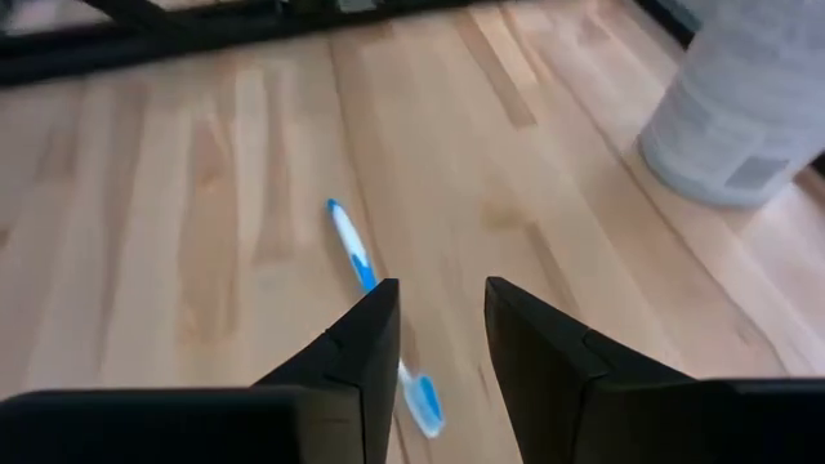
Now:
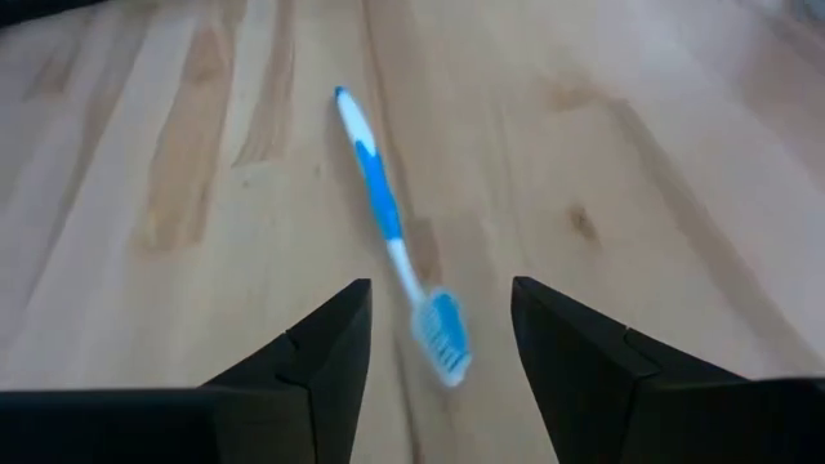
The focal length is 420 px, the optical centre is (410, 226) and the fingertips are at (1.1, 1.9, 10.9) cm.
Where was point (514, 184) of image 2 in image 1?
[464, 289]
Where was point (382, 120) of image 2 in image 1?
[368, 232]
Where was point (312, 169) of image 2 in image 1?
[318, 273]
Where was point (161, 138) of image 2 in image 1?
[182, 237]
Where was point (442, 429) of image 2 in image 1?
out of view
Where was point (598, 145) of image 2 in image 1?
[518, 259]
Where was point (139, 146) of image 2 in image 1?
[163, 242]
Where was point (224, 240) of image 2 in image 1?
[256, 334]
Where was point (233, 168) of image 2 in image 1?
[253, 266]
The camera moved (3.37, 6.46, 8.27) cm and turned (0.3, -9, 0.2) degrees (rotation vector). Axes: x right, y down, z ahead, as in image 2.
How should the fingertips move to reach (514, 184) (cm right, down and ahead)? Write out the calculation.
Match in image 1: (464, 289)
Lens distortion: small
With the camera's turn undone = (464, 289) rotated by (-0.3, 9, -0.2) degrees = (533, 293)
Shift in y = 293 - 184 = 109 px
Pixels from centre = 293 - 226 = 67 px
Depth = (focal length * move down - pixels from centre * move ahead) / shift = (420 * 6.46 - 67 * 8.27) / 109 = (2713.2 - 554.09) / 109 = 2159.11 / 109 = 19.8 cm
Right of the camera = (x - centre x) * depth / focal length = (514 - 410) * 19.8 / 420 = 4.9 cm
Down from the camera = (y - centre y) * depth / focal length = (184 - 226) * 19.8 / 420 = -2.0 cm
From the fingertips = (right, down, depth) - fingertips = (4.9, -2.0, 19.8) - (1.1, 1.9, 10.9) = (3.8, -3.9, 8.9) cm
Would closing now pinch that exact spot? no
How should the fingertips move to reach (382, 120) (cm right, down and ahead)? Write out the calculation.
Match in image 1: (368, 232)
Lens distortion: small
With the camera's turn undone = (368, 232) rotated by (-0.3, 9, -0.2) degrees = (434, 234)
Shift in y = 234 - 120 = 114 px
Pixels from centre = 234 - 226 = 8 px
Depth = (focal length * move down - pixels from centre * move ahead) / shift = (420 * 6.46 - 8 * 8.27) / 114 = (2713.2 - 66.16) / 114 = 2647.04 / 114 = 23.2 cm
Right of the camera = (x - centre x) * depth / focal length = (382 - 410) * 23.2 / 420 = -1.5 cm
Down from the camera = (y - centre y) * depth / focal length = (120 - 226) * 23.2 / 420 = -5.9 cm
From the fingertips = (right, down, depth) - fingertips = (-1.5, -5.9, 23.2) - (1.1, 1.9, 10.9) = (-2.6, -7.8, 12.3) cm
Would closing now pinch that exact spot? no
